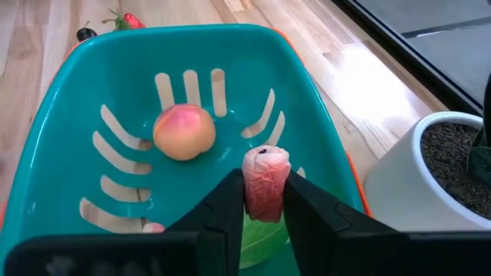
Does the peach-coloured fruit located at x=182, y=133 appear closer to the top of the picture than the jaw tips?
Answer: yes
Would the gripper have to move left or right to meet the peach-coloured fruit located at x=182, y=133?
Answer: left
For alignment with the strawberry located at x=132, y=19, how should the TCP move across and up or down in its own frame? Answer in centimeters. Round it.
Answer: 15 centimeters left / 9 centimeters up
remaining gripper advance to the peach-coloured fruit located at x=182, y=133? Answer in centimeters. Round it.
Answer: 9 centimeters
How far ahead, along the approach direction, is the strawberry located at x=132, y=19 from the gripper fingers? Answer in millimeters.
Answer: 255 millimeters
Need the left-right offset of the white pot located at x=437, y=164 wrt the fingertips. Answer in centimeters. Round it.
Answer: 12 centimeters right
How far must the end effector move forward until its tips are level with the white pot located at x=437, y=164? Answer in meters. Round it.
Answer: 0.05 meters
